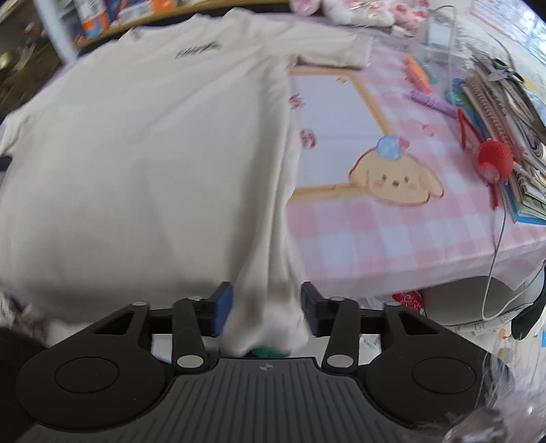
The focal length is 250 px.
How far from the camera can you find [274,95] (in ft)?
0.882

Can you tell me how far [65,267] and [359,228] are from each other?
265mm

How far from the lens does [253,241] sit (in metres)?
0.185

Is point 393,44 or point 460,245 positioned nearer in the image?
point 460,245

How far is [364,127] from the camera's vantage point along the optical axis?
0.246 metres

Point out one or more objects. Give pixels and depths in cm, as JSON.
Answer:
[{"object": "cream T-shirt", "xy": [143, 164], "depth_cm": 22.7}]

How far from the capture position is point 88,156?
0.239m

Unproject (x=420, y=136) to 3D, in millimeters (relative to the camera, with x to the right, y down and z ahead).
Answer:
(182, -105, 243)

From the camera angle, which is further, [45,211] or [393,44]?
[393,44]

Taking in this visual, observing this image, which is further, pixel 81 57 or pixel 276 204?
pixel 81 57

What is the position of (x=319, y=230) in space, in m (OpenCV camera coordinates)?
(0.043, 0.003, 0.196)

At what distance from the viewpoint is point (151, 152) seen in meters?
0.233

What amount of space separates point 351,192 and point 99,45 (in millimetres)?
743

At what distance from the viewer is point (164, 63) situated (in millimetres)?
324

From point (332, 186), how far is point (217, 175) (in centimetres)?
10.0

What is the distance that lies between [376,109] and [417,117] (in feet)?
0.195

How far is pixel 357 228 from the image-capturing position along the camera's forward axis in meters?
0.196

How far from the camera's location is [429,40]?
30.5cm
